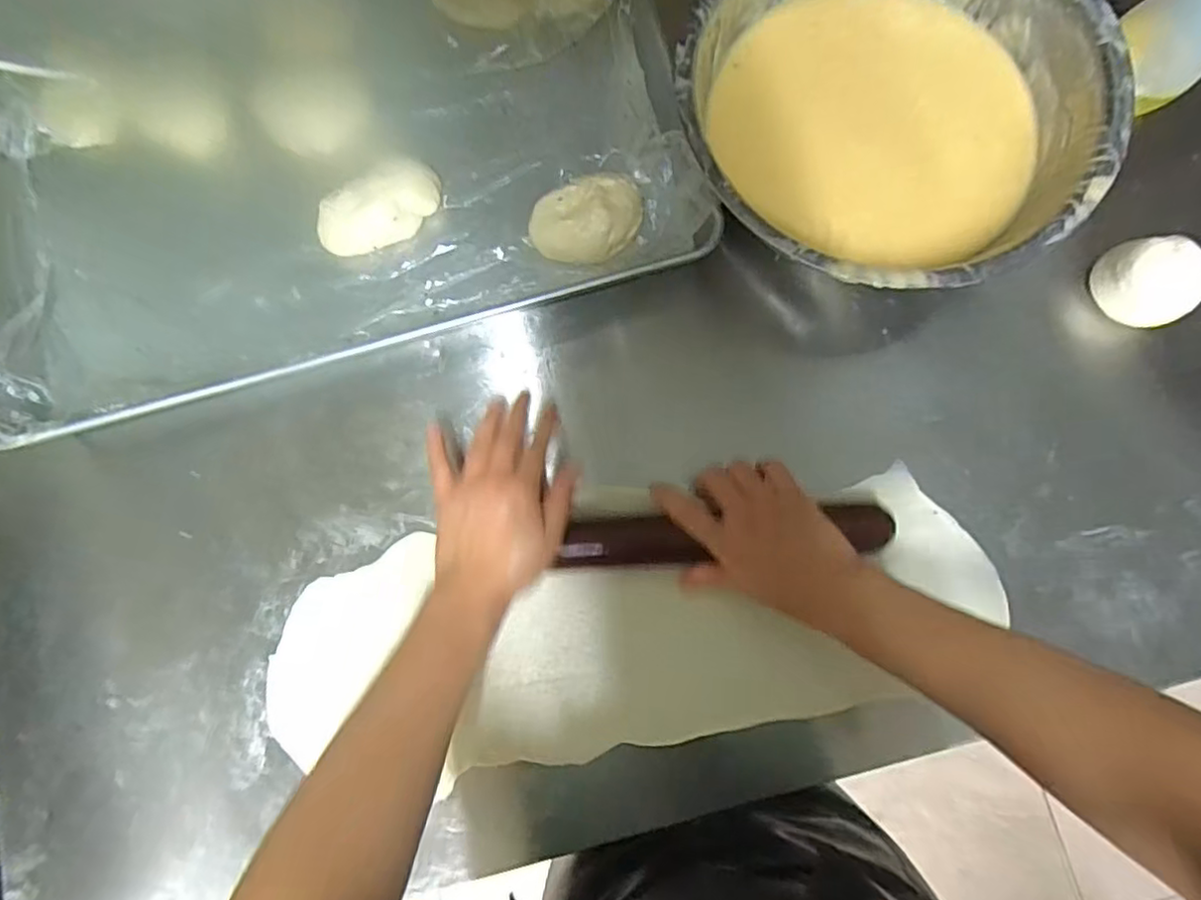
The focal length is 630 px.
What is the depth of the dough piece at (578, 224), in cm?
52.5
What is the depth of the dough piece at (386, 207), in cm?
53.7
